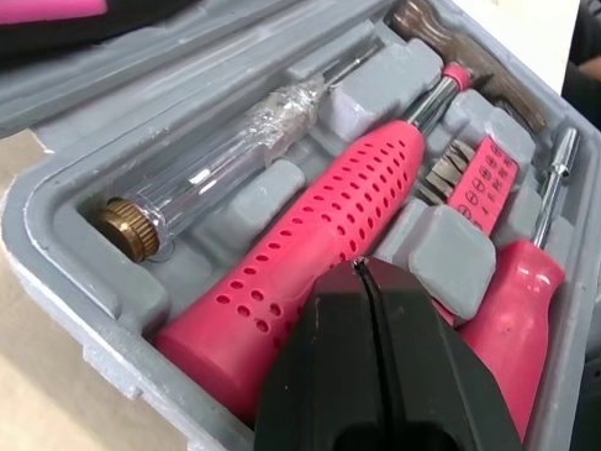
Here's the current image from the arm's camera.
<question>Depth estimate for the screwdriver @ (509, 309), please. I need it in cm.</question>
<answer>approximately 11.4 cm</answer>
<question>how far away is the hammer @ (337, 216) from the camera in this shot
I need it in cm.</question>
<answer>approximately 11.3 cm</answer>
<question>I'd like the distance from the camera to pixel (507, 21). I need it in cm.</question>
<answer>approximately 29.4 cm</answer>
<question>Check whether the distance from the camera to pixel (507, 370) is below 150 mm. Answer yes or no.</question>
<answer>yes</answer>
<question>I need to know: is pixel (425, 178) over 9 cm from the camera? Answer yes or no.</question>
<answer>yes</answer>
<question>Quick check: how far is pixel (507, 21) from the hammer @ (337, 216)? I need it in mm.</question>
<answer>approximately 250 mm</answer>
